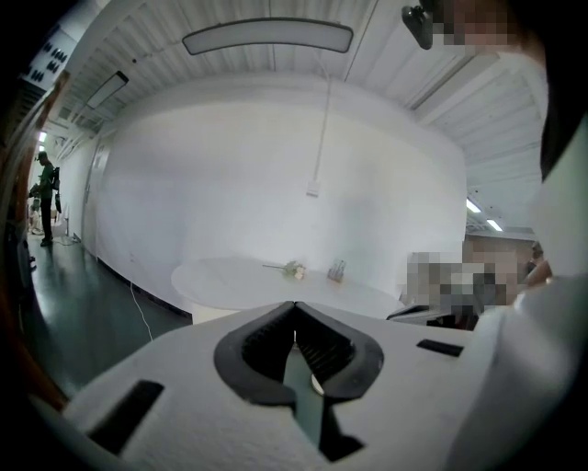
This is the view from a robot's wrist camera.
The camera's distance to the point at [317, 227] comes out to 39.8 inches.
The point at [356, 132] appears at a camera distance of 38.6 inches.
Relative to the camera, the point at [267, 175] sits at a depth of 38.8 inches.
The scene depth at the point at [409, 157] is 39.4 inches.
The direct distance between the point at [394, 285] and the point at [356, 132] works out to 54.9 inches.
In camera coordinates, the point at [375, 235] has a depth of 40.4 inches.
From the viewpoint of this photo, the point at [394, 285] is 41.5 inches away.
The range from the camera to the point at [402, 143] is 39.1 inches.
